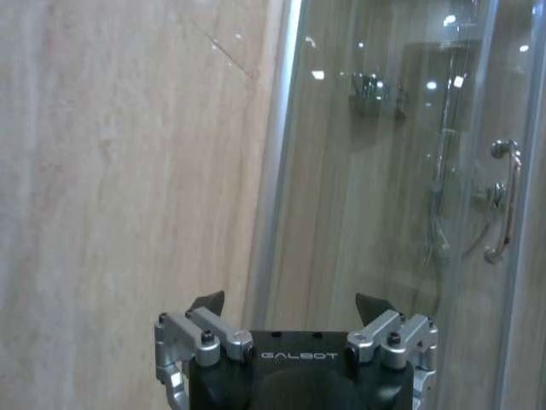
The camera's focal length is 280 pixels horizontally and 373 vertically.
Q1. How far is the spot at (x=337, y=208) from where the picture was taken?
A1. 22.7 inches.

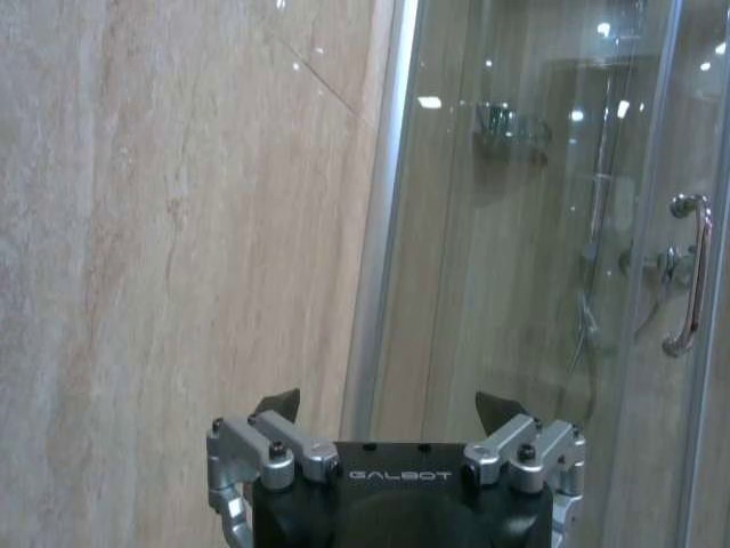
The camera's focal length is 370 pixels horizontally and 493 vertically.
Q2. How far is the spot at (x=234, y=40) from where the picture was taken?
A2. 13.6 inches.

